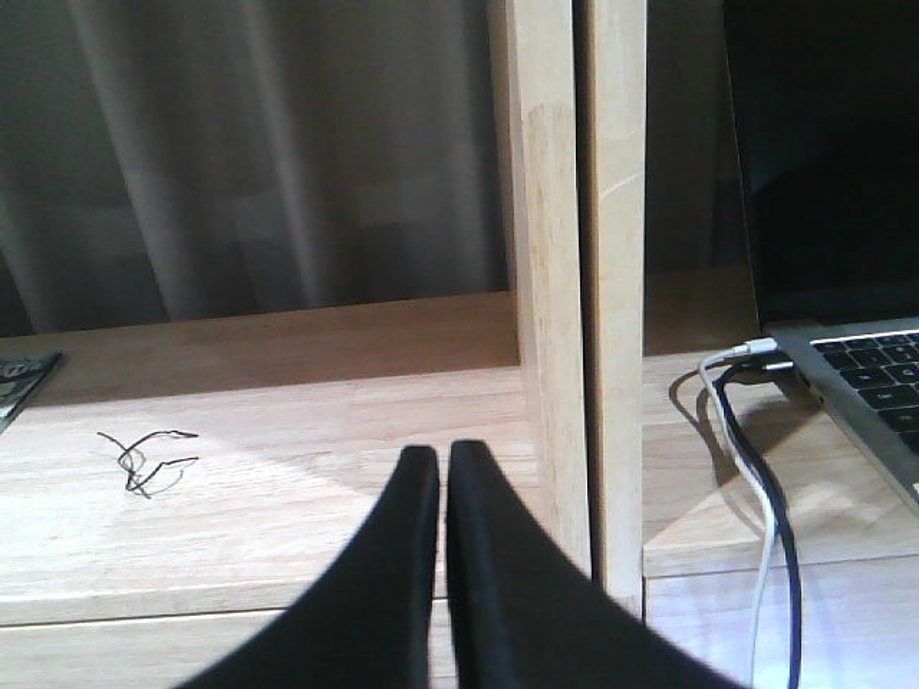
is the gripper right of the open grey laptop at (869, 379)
No
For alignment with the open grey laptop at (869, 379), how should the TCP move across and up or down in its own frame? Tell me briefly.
You'd move 24.4 cm right and 11.1 cm down.
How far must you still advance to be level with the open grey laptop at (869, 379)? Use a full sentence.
In the gripper's forward direction, the gap from the tips to the open grey laptop at (869, 379) measures 25.5 cm.
